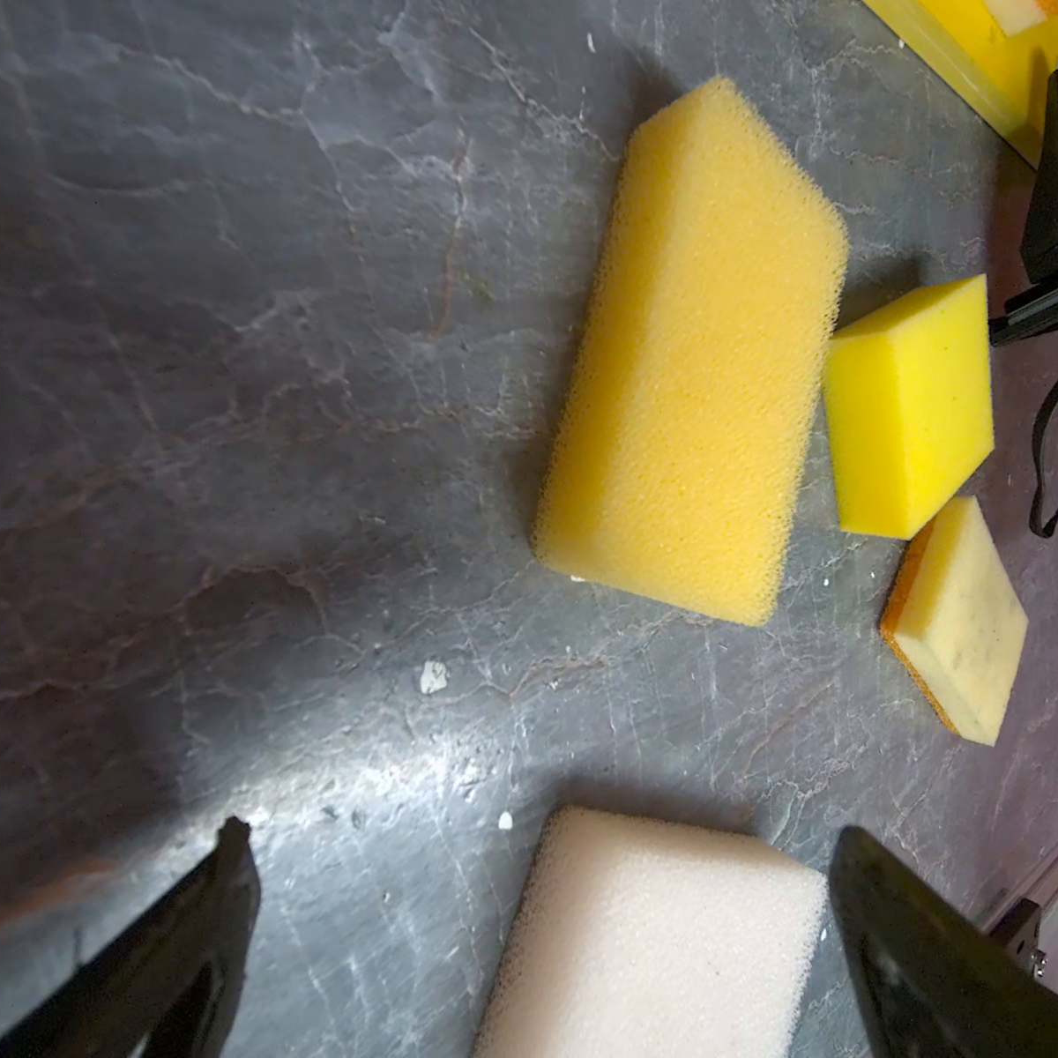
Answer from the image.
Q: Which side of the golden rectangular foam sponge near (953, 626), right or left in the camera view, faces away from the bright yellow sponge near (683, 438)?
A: right
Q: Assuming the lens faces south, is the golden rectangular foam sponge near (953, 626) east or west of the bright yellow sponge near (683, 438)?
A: west
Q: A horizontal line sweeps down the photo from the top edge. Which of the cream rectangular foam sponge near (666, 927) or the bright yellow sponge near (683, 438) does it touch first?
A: the bright yellow sponge
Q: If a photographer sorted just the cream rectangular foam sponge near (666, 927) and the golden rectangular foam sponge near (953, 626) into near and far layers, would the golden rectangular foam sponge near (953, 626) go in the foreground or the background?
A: the background
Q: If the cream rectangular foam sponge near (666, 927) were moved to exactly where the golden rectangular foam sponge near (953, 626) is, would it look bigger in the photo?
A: no
